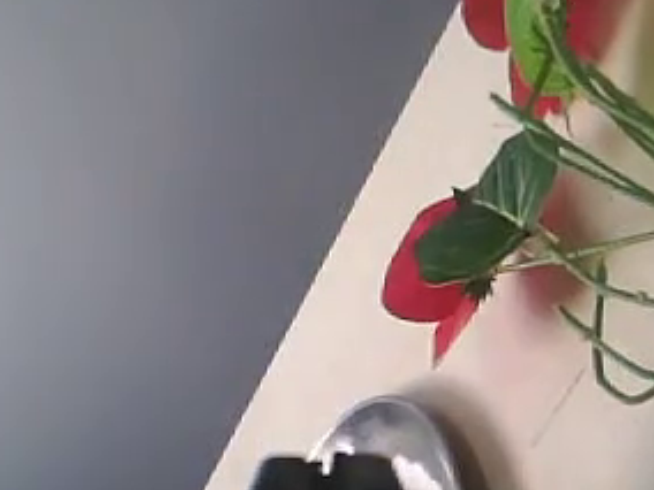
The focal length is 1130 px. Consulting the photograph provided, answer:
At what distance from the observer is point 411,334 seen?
570 millimetres

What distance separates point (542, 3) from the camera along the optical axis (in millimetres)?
333

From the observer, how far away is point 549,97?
452mm

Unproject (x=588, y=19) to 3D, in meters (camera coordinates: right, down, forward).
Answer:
(0.114, -0.099, 0.496)

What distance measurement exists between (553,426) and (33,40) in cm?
65.4

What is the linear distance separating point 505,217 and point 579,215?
0.059 metres

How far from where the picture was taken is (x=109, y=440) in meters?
1.162

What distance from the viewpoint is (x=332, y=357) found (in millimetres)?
659

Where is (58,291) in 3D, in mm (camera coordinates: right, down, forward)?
(-251, 43, 1064)

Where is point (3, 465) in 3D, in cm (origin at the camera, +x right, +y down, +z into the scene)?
(-32.8, 22.4, 116.1)

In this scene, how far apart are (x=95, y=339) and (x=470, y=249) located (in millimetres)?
750

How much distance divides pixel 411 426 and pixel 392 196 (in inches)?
6.65

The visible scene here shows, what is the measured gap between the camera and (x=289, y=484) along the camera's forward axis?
0.107 metres

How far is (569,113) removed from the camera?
0.484 metres

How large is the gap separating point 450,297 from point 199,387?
723 mm

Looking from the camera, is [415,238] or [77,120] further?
[77,120]

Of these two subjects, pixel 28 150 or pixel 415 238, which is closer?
pixel 415 238

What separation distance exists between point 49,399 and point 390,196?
0.598m

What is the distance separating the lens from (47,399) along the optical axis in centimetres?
112.4

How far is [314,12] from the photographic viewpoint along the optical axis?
0.960 metres
